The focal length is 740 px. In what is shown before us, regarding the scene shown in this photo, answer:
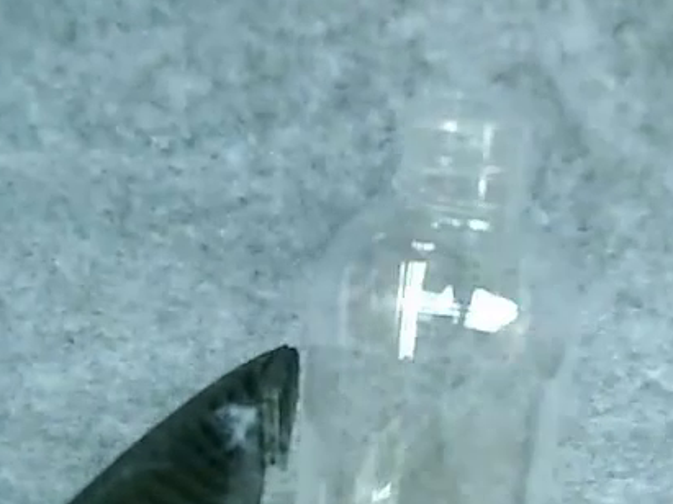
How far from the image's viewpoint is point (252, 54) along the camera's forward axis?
11.8 cm

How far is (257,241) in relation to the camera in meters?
0.132

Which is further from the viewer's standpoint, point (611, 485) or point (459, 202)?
point (611, 485)

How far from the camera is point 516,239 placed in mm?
128

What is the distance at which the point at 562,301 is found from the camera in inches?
5.22

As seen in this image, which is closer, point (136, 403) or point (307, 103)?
point (307, 103)

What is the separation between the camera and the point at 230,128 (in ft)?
0.404

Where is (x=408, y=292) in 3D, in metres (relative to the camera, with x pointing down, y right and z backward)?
(0.007, 0.012, -0.125)

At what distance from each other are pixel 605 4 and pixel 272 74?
5.3 centimetres

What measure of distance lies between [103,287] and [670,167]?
101 millimetres

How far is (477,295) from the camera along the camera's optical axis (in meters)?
0.126

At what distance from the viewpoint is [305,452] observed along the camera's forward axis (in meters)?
0.141

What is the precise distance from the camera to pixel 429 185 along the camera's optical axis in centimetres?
12.5

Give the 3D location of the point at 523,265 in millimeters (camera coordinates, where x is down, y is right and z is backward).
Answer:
(2, 33, -129)

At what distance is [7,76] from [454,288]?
81 mm

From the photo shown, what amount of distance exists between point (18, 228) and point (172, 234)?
0.088 feet

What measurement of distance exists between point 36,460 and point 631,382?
0.389ft

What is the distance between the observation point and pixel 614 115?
4.62 inches

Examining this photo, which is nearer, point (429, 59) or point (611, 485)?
point (429, 59)

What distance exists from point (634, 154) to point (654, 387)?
1.87 inches

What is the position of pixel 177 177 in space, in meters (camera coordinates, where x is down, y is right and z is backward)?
(-0.013, -0.027, -0.127)
